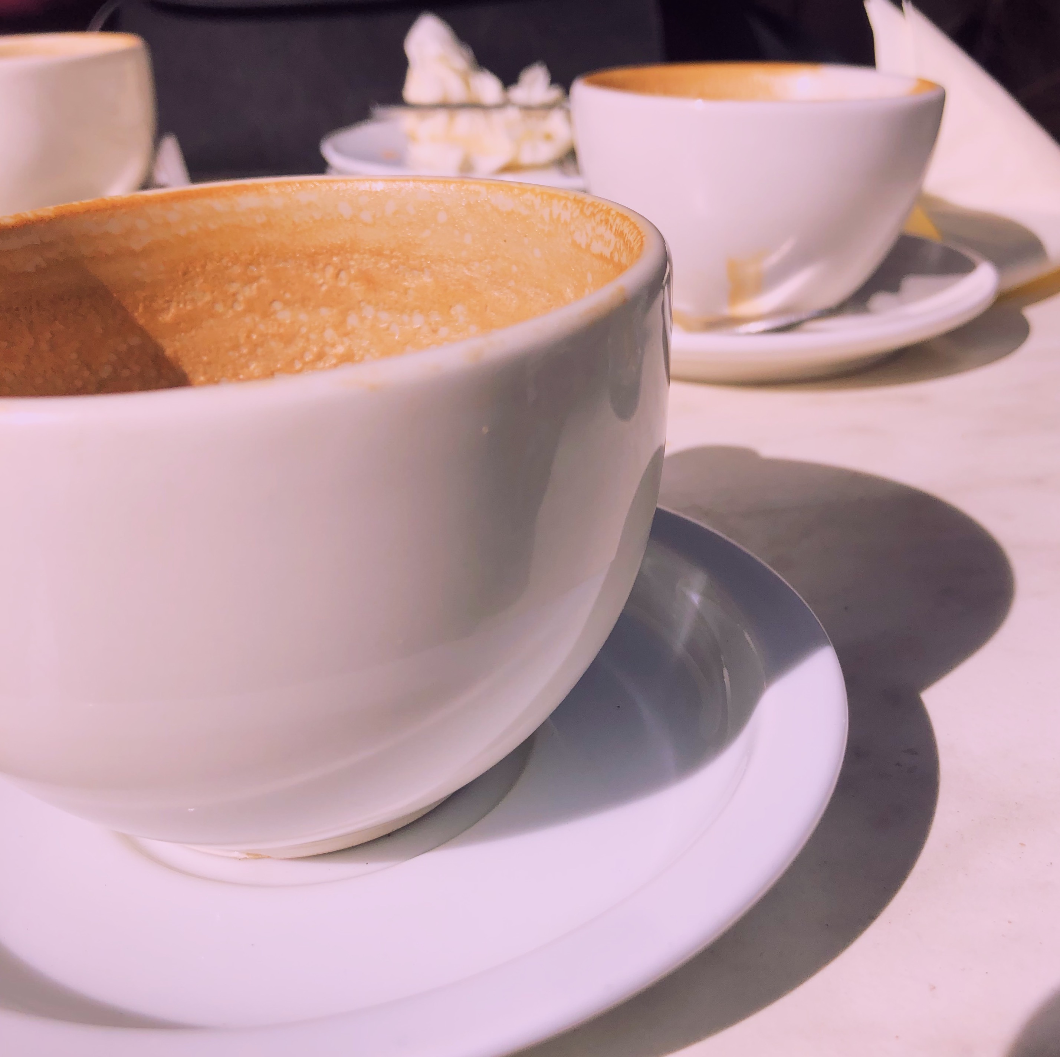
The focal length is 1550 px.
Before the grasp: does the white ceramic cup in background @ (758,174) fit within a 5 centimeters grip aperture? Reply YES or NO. NO
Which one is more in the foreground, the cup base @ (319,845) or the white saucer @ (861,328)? Going with the cup base.
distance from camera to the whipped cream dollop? Depth: 53.9 centimeters.
